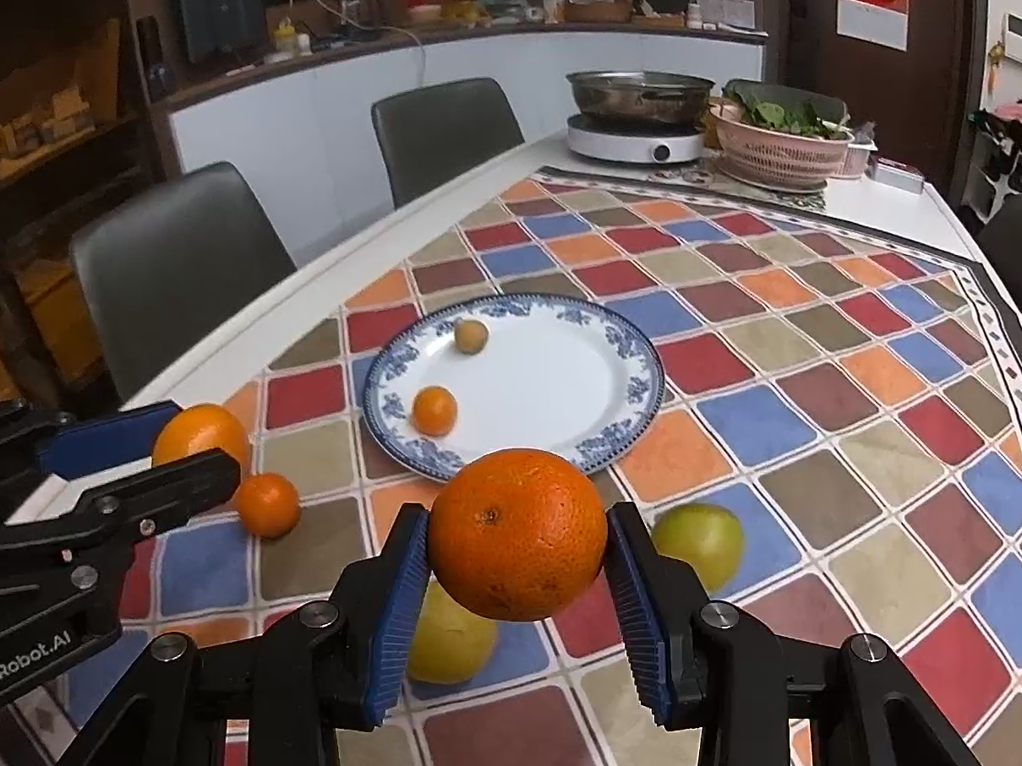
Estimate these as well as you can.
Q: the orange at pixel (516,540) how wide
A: approx. 3.9 cm
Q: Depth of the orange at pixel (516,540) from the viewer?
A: approx. 10.2 cm
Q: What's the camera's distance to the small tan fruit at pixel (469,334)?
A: approx. 41.4 cm
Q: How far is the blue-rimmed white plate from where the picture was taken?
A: approx. 39.2 cm
